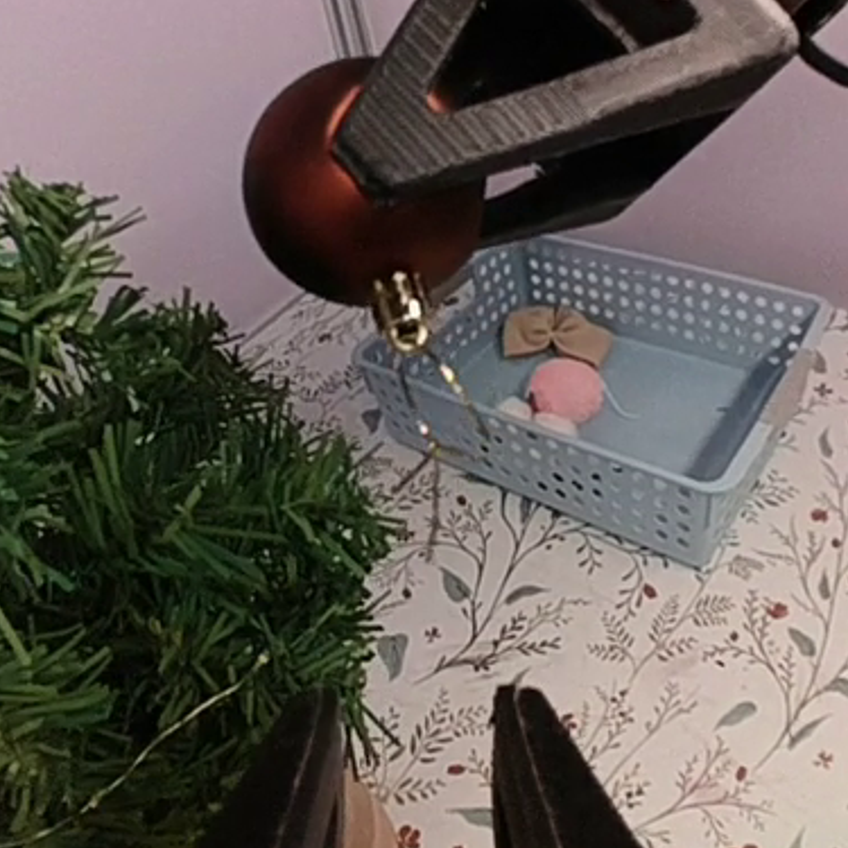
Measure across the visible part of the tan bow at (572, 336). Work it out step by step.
Actual size ≈ 9.2 cm
Edges: (506, 328), (611, 341)
Apparent size = √((611 - 506)² + (341 - 328)²) = 106 px
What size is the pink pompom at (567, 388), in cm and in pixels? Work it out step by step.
Actual size ≈ 5.6 cm
Edges: (531, 378), (603, 399)
Apparent size = √((603 - 531)² + (399 - 378)²) = 75 px
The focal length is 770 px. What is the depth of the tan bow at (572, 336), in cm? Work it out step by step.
Distance from the camera = focal length · actual size / apparent size = 770 · 9.2 / 106 = 66.8 cm
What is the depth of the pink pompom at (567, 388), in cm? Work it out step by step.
Distance from the camera = focal length · actual size / apparent size = 770 · 5.6 / 75 = 57.5 cm
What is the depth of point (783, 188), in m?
0.654
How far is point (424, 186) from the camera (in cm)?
12.0
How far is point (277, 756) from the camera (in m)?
0.074
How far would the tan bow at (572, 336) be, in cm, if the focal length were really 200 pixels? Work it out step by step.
Distance from the camera = focal length · actual size / apparent size = 200 · 9.2 / 106 = 17.4 cm
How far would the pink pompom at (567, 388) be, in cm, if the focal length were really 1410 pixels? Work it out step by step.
Distance from the camera = focal length · actual size / apparent size = 1410 · 5.6 / 75 = 105.3 cm
